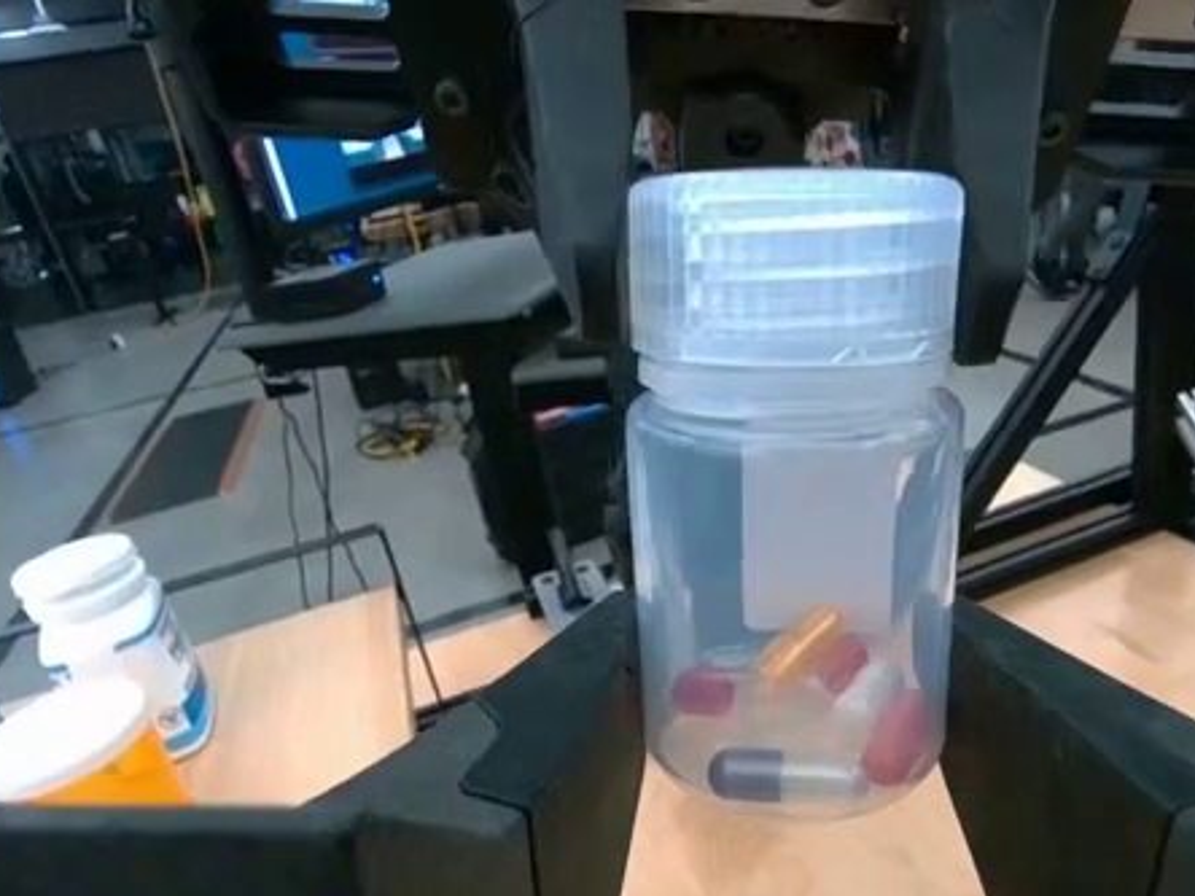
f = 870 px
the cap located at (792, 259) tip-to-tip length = 2.9 cm
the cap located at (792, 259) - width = 1.7 cm
